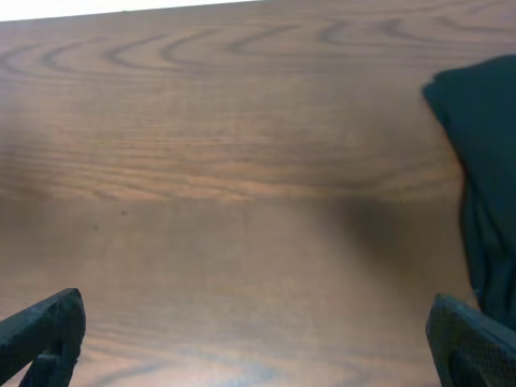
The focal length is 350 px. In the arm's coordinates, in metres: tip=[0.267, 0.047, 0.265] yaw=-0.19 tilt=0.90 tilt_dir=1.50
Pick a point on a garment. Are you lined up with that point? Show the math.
Garment: at (515, 112)
Going straight down, the gripper lands at: (298, 351)
Gap right in the picture ≈ 0.258 m
Gap up in the picture ≈ 0.245 m
Picture right, in the arm's axes = (cos(yaw), sin(yaw)) = (cos(-0.19), sin(-0.19)) = (0.982, -0.189)
Picture up, in the arm's axes = (-sin(yaw), cos(yaw)) = (0.189, 0.982)
Move = gap right · picture right + gap up · picture up = 0.258 · (0.982, -0.189) + 0.245 · (0.189, 0.982) = (0.300, 0.192) m
Goal = tip + move = (0.267, 0.047) + (0.300, 0.192) = (0.567, 0.239) m
Distance to move = √(0.300² + 0.192²) = 0.356 m
Lined up (within 0.02 m)? 0.356 ≥ 0.02, so no
